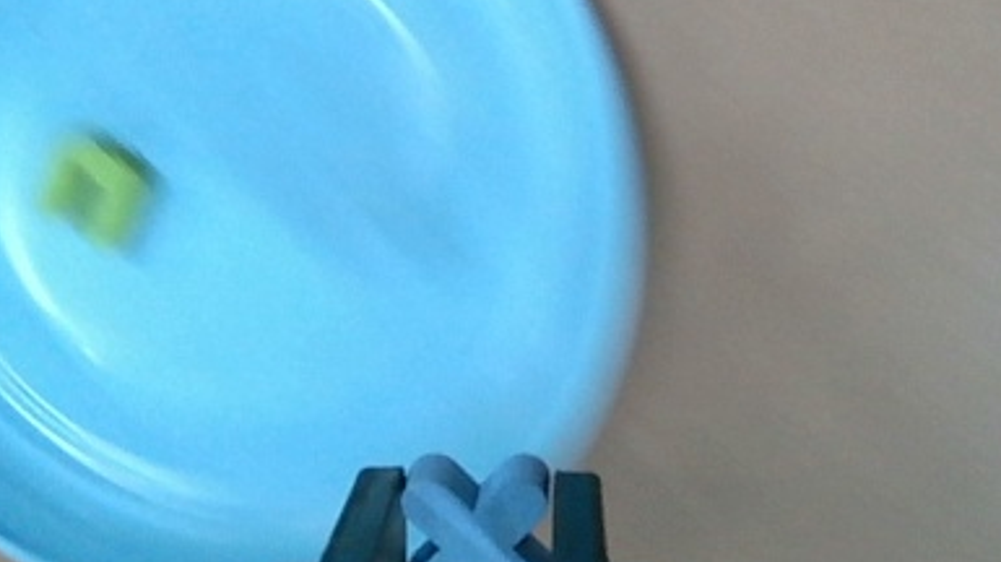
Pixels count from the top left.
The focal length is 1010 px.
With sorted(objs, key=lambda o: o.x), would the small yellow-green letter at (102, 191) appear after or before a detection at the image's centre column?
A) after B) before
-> B
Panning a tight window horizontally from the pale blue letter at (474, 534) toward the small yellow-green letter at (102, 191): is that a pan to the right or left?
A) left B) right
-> A
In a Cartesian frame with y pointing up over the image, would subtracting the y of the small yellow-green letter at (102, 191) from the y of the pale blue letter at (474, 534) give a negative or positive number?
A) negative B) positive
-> A
